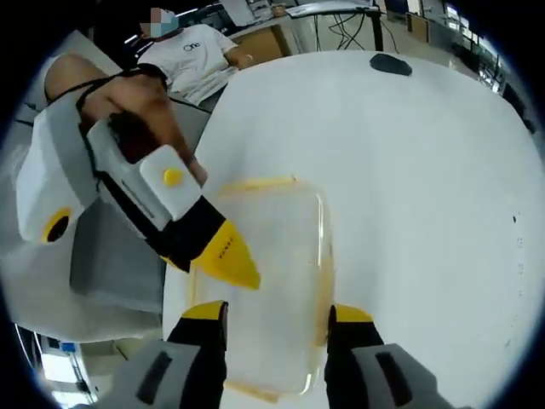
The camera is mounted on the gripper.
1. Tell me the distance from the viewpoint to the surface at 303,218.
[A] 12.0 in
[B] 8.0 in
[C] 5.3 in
[B] 8.0 in
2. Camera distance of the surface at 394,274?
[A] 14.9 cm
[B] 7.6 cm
[A] 14.9 cm
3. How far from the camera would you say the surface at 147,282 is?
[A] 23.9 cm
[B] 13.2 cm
[A] 23.9 cm
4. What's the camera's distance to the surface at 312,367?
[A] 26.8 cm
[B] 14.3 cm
[B] 14.3 cm
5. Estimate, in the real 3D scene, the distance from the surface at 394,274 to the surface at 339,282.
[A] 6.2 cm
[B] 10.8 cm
[A] 6.2 cm
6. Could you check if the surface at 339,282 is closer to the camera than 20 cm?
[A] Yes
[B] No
[A] Yes
